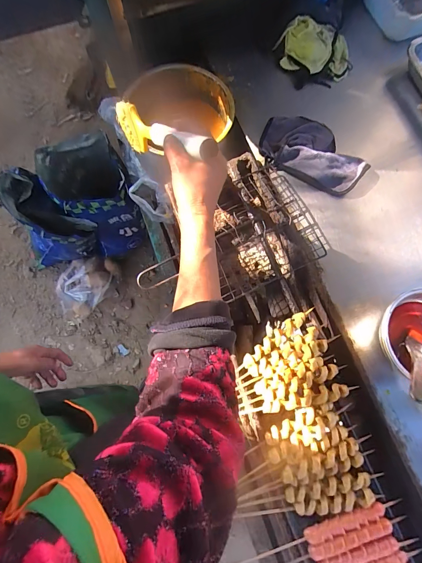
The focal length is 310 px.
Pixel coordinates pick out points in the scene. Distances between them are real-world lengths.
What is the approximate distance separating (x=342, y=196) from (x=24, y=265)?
1.230 meters

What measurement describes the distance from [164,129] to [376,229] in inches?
17.17

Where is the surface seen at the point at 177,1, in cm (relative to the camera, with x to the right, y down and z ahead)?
(-5.7, -48.3, 53.3)

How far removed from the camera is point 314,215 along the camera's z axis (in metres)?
0.607

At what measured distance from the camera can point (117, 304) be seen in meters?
1.292

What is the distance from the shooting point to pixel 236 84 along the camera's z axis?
648mm

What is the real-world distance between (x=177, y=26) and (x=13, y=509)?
0.864m

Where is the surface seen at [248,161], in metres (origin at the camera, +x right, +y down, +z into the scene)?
(0.075, -0.238, 0.615)

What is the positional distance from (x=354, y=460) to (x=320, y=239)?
0.373m

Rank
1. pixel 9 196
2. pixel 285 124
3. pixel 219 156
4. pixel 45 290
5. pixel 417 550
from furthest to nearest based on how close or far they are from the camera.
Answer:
pixel 45 290
pixel 9 196
pixel 285 124
pixel 417 550
pixel 219 156

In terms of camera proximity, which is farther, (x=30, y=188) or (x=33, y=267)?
(x=33, y=267)

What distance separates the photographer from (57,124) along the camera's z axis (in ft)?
4.572

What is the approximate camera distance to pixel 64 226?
0.956 m

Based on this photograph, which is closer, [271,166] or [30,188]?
[271,166]

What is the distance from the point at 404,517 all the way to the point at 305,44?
33.37 inches

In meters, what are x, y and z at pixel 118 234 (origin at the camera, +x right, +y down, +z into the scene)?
(-0.324, -0.163, 1.084)

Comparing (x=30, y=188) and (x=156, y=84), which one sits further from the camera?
(x=30, y=188)

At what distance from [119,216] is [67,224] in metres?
0.165

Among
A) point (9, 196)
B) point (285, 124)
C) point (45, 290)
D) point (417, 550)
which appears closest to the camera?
point (417, 550)

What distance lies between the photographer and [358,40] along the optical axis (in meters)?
0.665

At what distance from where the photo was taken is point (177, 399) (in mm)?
260

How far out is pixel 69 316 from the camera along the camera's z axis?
4.138ft

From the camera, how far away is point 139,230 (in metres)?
1.073
